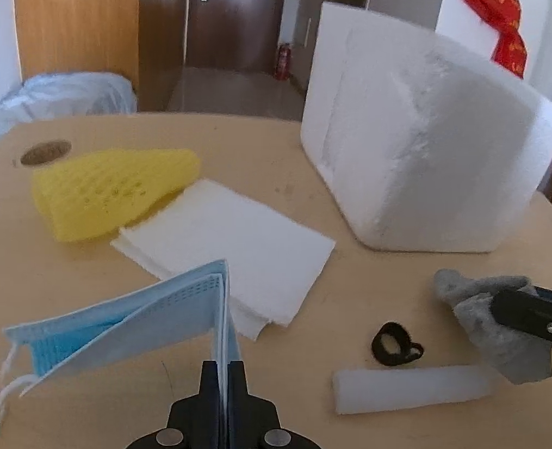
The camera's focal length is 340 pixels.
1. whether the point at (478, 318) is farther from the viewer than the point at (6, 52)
No
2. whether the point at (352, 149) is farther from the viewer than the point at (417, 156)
Yes
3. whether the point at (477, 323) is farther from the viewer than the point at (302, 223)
No
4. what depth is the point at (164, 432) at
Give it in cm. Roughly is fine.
7
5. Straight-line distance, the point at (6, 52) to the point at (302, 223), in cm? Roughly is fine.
155
